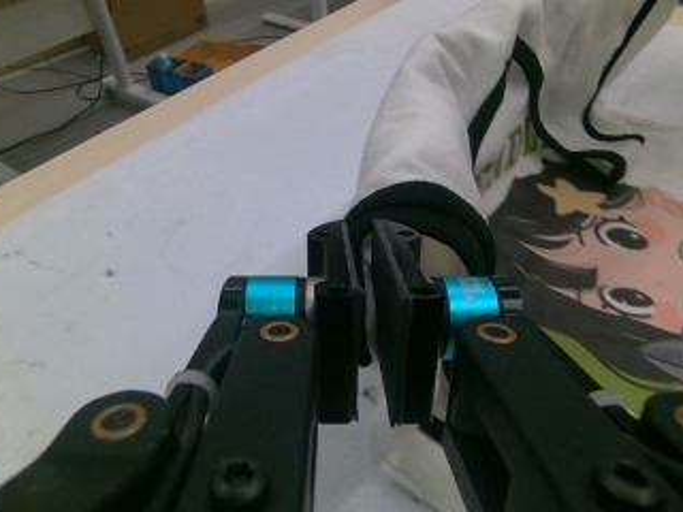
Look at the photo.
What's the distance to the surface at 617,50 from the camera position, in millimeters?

Roughly 269 millimeters.

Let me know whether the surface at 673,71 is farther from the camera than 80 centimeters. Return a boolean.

False

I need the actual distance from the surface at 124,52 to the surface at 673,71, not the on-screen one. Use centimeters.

Roughly 204.4 centimeters.

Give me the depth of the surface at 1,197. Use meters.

Roughly 0.301 meters.

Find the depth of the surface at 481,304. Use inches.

Roughly 3.4 inches.

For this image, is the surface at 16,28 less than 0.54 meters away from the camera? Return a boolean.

False

